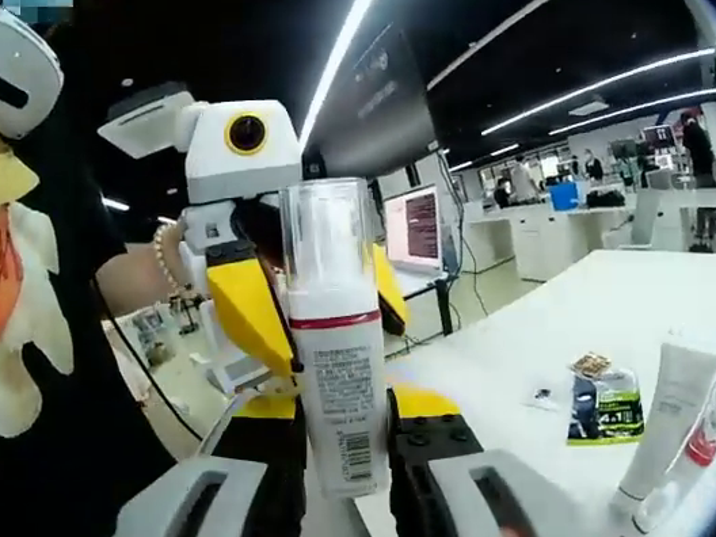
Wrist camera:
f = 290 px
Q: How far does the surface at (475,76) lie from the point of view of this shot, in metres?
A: 3.01 m or so.
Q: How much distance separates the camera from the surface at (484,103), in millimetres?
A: 3896 mm from the camera.
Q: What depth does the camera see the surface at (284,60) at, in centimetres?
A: Around 207 cm.
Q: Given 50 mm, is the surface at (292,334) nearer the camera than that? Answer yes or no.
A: No.
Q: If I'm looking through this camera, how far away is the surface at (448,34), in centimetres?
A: I'd estimate 206 cm.
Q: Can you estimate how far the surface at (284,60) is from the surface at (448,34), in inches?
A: They're about 65 in apart.
